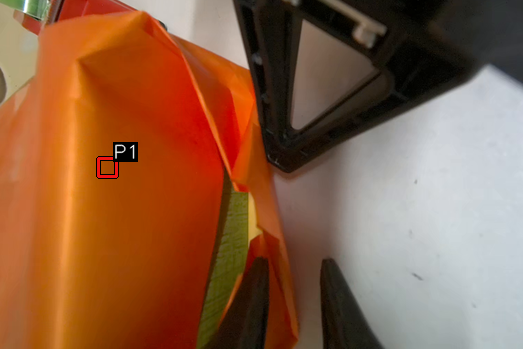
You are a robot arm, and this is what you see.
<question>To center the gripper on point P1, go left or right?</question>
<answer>Looks like left.</answer>
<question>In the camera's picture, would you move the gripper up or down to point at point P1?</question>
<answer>Up, in the image.</answer>
